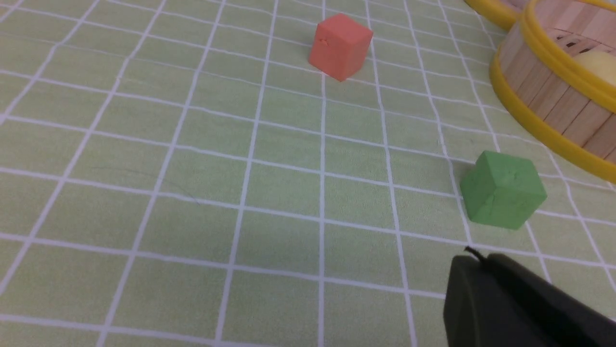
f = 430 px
Input: How much distance separates the camera from the spot at (296, 65)?
Output: 36.1 cm
Input: how far away is the spot at (272, 99) from the spot at (412, 23)
Output: 22.5 cm
Input: How far away from the viewer does the spot at (33, 135) sit?
Output: 25.0 cm
Input: Measure the spot at (33, 135) to the spot at (57, 33), straight line.
Output: 10.7 cm
